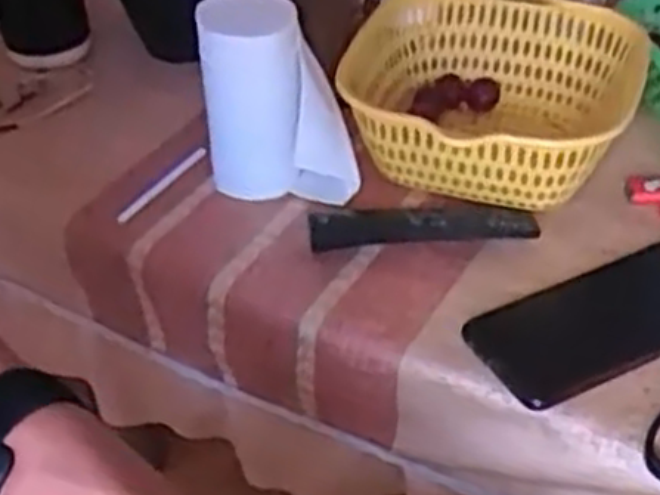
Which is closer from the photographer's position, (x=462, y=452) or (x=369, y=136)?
(x=462, y=452)

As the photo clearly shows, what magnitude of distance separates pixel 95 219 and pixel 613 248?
0.345 m

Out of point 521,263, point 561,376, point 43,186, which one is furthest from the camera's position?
point 43,186

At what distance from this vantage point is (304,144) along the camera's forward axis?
0.652m

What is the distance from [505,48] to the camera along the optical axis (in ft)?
2.554

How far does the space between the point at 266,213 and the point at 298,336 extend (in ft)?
0.390

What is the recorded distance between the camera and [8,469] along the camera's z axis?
0.349m

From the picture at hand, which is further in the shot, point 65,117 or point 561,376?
point 65,117

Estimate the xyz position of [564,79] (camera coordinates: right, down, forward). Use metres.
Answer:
(0.177, -0.127, 0.768)

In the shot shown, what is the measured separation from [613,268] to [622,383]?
9.8cm

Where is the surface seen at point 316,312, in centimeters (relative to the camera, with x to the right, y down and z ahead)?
(-0.8, 4.0, 61.3)

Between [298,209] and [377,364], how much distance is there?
14.7 cm

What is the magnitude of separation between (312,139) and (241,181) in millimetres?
73

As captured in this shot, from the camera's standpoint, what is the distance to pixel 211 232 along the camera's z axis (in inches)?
26.90

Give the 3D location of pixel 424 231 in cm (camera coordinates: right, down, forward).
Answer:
(6.1, -1.0, 65.4)

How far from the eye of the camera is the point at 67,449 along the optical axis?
1.142 feet

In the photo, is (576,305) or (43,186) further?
(43,186)

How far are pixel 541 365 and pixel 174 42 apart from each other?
436 mm

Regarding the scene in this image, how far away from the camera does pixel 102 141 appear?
766mm

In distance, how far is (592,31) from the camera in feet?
2.460

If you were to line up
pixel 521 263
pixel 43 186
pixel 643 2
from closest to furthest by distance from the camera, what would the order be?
pixel 521 263, pixel 43 186, pixel 643 2

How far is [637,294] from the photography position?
62.0 centimetres

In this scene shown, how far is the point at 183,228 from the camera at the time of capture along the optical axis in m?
0.683
